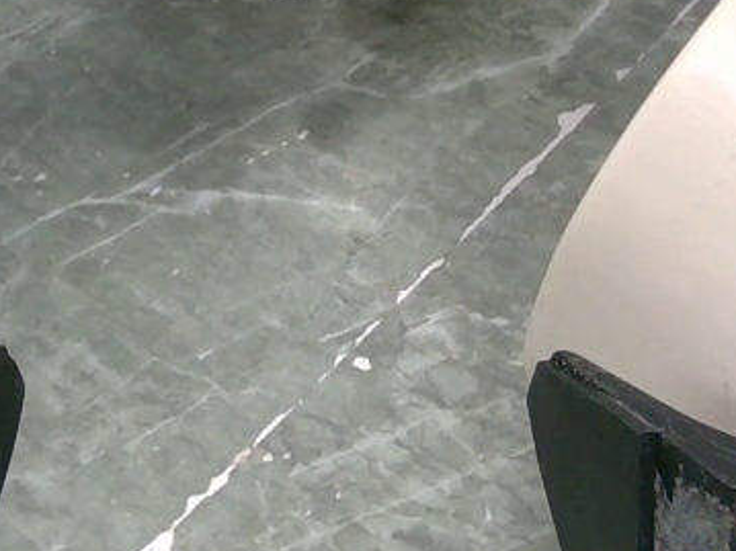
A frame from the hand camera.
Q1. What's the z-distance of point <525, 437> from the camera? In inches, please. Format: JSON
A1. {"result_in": 15}

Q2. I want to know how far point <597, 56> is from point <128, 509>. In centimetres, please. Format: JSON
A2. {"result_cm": 32}

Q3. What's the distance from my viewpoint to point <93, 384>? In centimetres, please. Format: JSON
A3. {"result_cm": 42}

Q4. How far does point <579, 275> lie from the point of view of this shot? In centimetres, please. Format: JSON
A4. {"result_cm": 22}

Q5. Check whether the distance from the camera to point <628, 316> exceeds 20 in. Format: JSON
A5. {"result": false}

